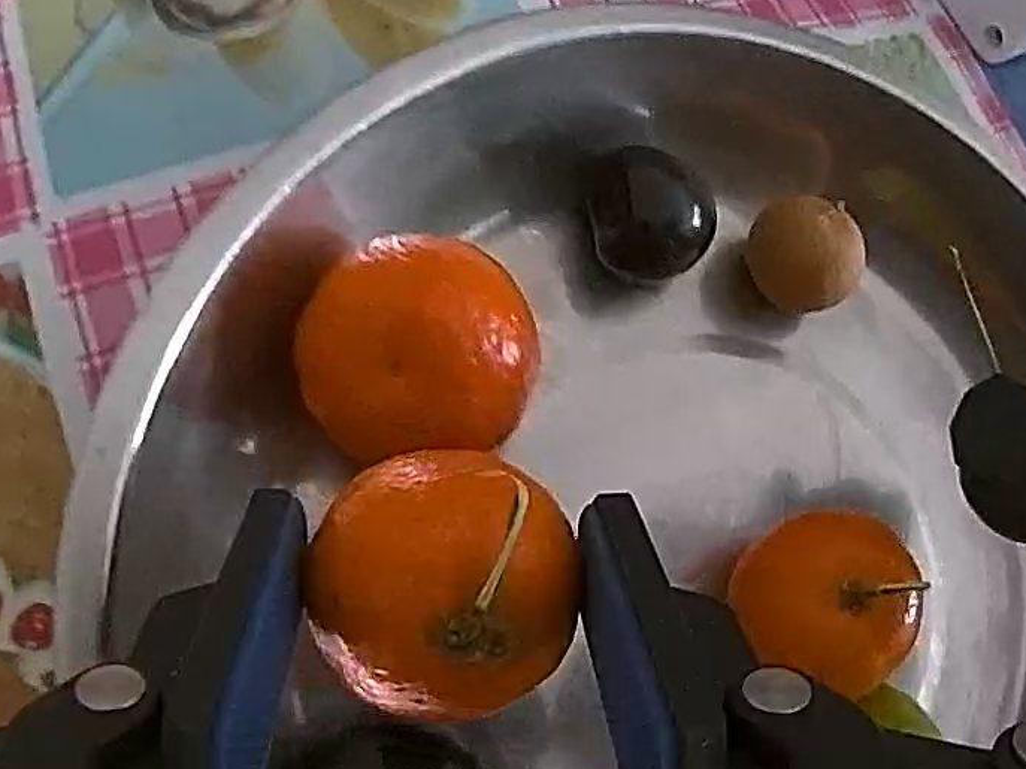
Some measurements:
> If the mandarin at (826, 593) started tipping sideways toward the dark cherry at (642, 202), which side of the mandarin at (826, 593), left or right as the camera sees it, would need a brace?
left
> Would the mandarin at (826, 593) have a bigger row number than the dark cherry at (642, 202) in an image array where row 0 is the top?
yes
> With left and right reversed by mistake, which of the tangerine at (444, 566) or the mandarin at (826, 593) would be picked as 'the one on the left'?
the mandarin
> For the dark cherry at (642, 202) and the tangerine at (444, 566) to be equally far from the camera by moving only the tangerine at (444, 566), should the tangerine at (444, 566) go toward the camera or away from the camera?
away from the camera
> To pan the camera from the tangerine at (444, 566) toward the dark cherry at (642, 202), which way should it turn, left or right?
right
